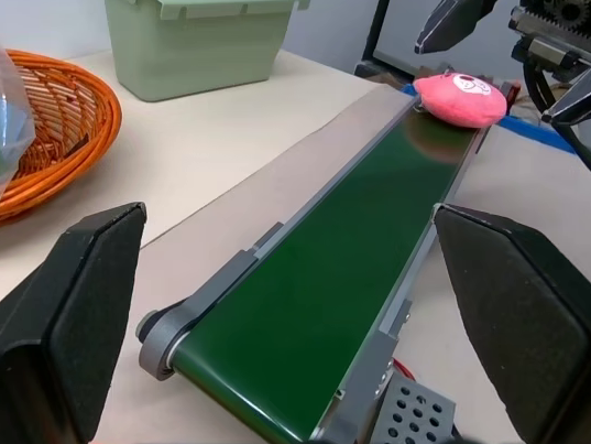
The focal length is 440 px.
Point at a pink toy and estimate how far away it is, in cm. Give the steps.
Pixel: (459, 99)
Edge pixels: (414, 88), (508, 112)
Apparent size = √((508 − 414)² + (112 − 88)²) = 97 px
Physical size ≈ 10.5 cm
Distance = focal length × physical size / apparent size = 440 × 10.5 / 97 = 47.6 cm
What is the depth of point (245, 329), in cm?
23.7
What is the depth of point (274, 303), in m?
0.25
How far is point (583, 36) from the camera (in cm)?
20.3
